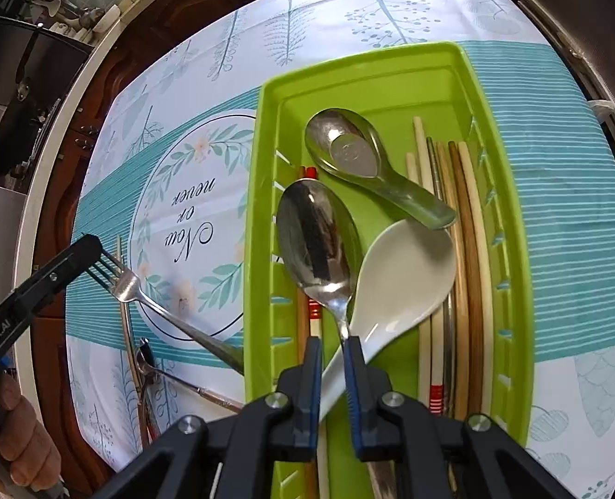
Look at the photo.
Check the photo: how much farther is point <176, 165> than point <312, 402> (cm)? 17.0 cm
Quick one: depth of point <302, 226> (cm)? 13.2 cm
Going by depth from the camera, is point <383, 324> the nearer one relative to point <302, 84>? Yes
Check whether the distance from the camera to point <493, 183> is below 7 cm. No
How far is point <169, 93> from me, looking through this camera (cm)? 30.1 cm
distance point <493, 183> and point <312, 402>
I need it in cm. 11.1 cm
